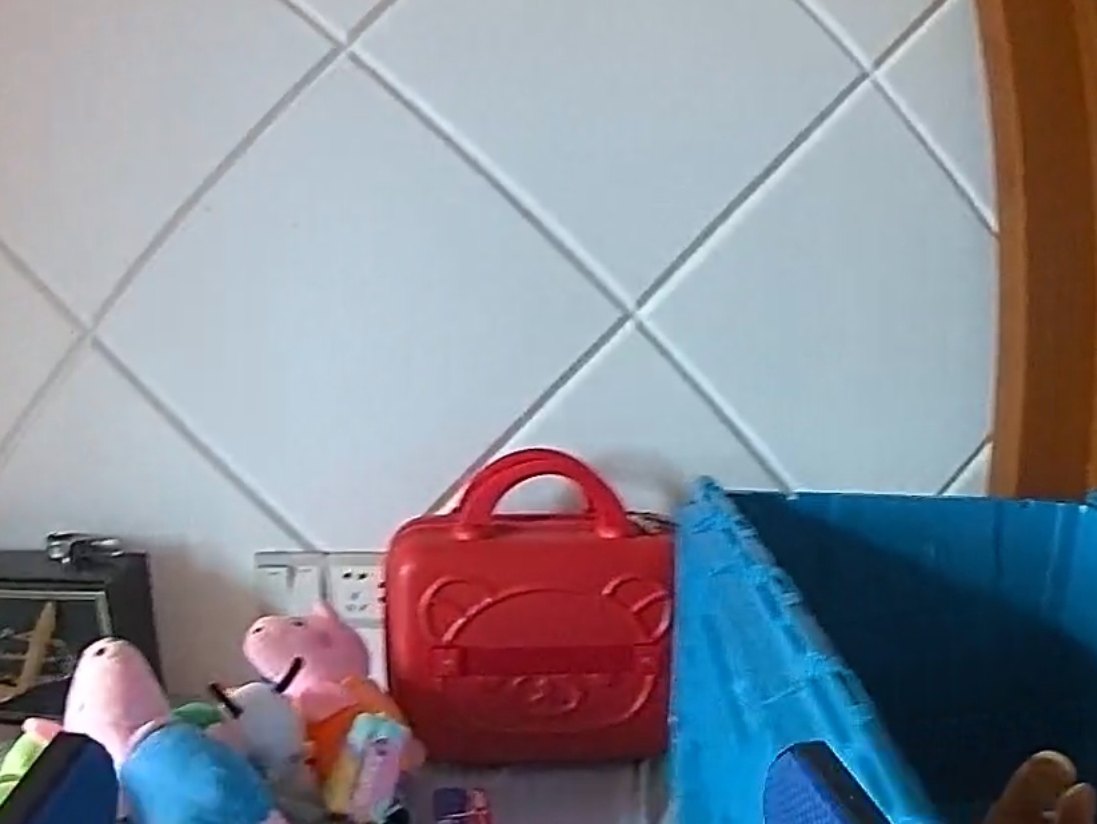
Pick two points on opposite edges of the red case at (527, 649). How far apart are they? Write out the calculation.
Real size ≈ 30.3 cm
Edges: (527, 448), (527, 765)
Apparent size = 765 − 448 = 317 px
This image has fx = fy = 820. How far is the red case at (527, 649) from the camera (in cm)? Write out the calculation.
Distance = focal length × real size ÷ apparent size = 820 × 30.3 ÷ 317 = 78.4 cm
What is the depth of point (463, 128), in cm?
78.8
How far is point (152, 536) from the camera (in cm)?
90.2
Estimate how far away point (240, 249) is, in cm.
82.6
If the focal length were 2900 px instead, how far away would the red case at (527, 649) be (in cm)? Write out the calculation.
Distance = focal length × real size ÷ apparent size = 2900 × 30.3 ÷ 317 = 277.2 cm
